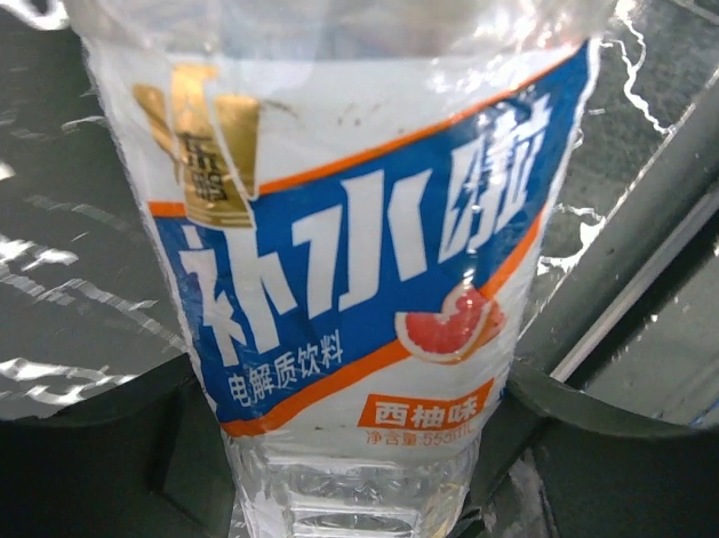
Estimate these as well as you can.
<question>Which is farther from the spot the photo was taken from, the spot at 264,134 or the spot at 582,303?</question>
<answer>the spot at 582,303</answer>
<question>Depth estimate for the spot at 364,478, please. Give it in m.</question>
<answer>approximately 0.09 meters</answer>
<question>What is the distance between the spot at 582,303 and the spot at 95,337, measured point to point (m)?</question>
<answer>approximately 0.20 meters</answer>
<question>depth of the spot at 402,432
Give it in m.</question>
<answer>approximately 0.08 meters</answer>
